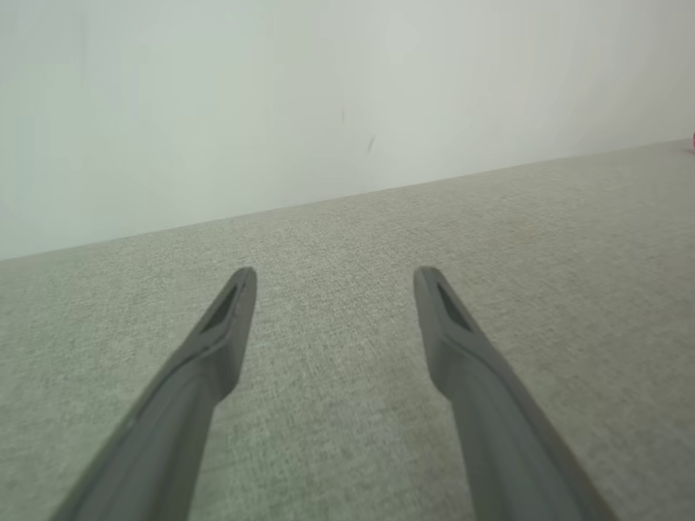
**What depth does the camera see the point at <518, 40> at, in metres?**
0.477 m

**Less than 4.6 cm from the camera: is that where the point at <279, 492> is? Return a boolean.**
false

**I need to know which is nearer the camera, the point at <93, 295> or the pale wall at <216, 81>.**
the point at <93, 295>

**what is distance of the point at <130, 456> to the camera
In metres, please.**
0.058 m

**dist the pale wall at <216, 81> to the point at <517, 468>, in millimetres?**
405 mm

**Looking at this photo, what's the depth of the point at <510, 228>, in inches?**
8.0 in

